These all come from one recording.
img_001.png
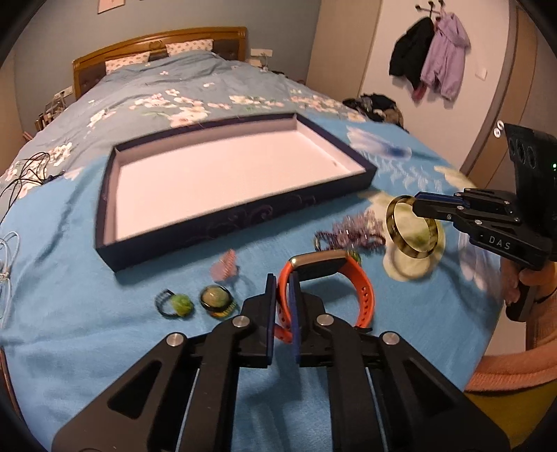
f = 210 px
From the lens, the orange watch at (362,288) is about 135 millimetres away.
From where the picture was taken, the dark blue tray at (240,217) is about 179 millimetres away.
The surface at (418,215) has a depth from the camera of 172 millimetres.
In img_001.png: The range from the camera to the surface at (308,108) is 742 millimetres.
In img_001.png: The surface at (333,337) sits 65 millimetres from the camera.
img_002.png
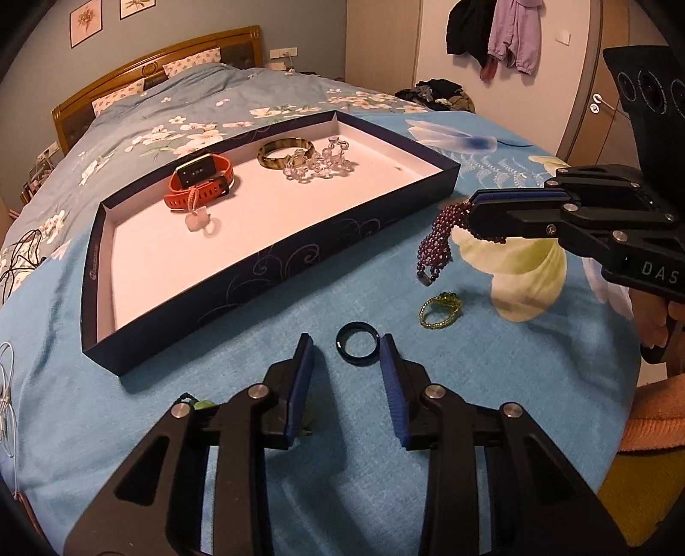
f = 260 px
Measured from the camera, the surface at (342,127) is 293 millimetres away.
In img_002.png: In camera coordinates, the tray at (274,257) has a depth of 134 millimetres.
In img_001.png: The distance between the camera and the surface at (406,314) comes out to 149 millimetres.
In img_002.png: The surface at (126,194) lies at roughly 188 millimetres from the camera.
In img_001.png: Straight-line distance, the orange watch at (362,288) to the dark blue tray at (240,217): 112 millimetres.
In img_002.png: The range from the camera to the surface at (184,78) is 1107 millimetres.
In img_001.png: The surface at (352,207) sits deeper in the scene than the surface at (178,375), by 182 millimetres.
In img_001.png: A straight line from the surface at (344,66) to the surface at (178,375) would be 2447 millimetres long.
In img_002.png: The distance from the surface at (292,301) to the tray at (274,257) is 28 millimetres.
